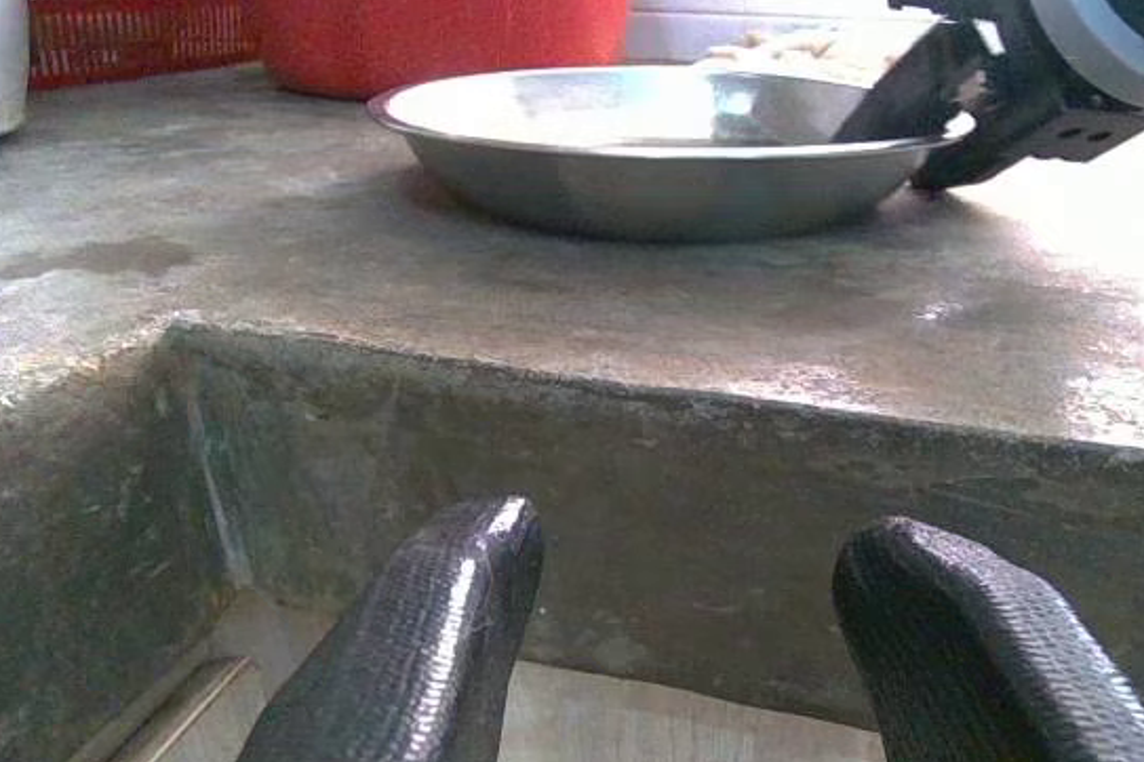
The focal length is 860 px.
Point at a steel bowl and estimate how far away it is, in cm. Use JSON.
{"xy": [572, 158], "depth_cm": 22.2}
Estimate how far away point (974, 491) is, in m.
0.150
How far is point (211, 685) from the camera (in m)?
0.216
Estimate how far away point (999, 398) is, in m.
0.157
